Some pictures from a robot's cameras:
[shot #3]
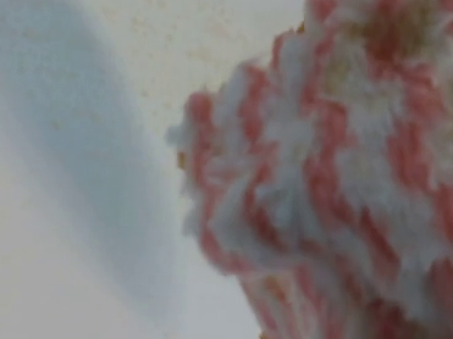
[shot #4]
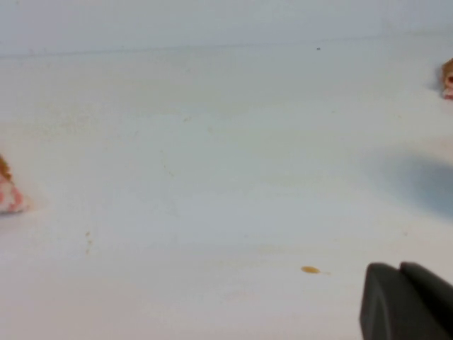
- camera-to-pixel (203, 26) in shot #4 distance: 20.1 inches
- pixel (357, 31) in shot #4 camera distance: 21.3 inches
